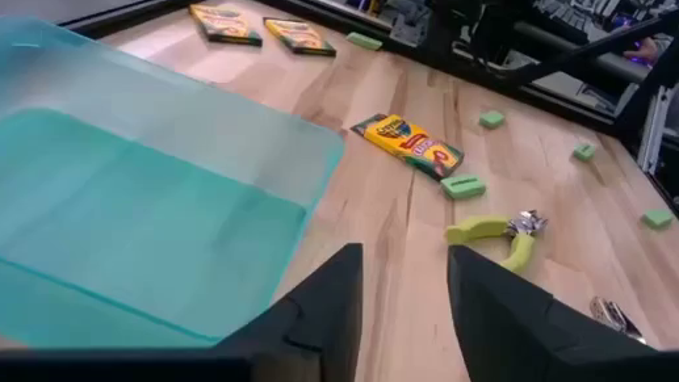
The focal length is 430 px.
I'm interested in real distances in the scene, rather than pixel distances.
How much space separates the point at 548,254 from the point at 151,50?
36.5 centimetres

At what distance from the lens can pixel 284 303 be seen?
7.3 centimetres

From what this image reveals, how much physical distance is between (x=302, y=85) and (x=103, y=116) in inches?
6.36

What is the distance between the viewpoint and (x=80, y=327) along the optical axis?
0.611ft

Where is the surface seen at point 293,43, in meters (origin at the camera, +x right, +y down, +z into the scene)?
(-0.048, -0.157, 0.455)

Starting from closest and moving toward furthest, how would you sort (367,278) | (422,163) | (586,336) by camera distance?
(586,336) → (367,278) → (422,163)

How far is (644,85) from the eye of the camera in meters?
0.63

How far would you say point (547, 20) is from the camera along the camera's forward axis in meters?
0.88

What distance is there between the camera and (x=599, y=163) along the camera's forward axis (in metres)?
0.46

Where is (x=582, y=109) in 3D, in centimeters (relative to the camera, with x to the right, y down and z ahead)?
(34.5, -11.6, 57.8)

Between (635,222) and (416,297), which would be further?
(635,222)

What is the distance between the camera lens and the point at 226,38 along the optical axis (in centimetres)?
44.8

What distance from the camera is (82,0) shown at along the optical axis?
191.1 cm

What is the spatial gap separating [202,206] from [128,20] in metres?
0.29

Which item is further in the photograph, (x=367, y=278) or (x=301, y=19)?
(x=301, y=19)

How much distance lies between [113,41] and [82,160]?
17.8cm

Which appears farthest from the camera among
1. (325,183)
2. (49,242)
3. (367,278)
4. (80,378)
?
(325,183)

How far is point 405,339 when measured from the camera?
0.23 meters

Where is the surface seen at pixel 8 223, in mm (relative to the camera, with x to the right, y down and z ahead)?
(-156, 15, 210)

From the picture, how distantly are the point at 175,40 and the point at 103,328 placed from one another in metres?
0.29

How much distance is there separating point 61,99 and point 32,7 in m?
1.95

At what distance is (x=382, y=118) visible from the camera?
1.249 feet

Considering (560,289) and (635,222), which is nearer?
(560,289)
